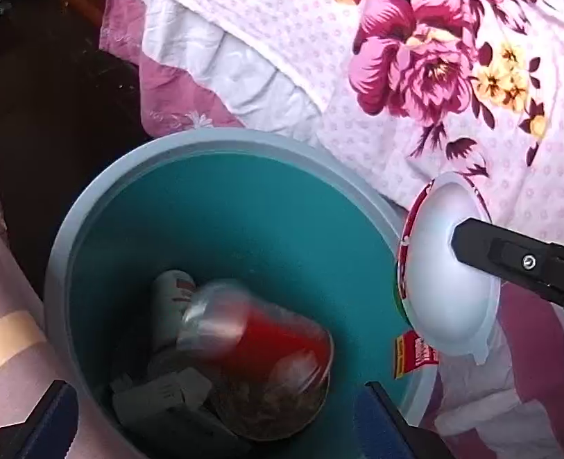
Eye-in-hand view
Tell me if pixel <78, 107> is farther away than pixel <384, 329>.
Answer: Yes.
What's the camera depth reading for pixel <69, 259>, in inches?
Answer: 7.8
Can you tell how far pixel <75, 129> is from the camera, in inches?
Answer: 31.5
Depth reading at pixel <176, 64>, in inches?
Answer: 18.7
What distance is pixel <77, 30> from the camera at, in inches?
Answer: 36.3
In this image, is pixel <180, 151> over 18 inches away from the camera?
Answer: No.
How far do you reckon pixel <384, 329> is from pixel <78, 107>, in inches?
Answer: 31.7
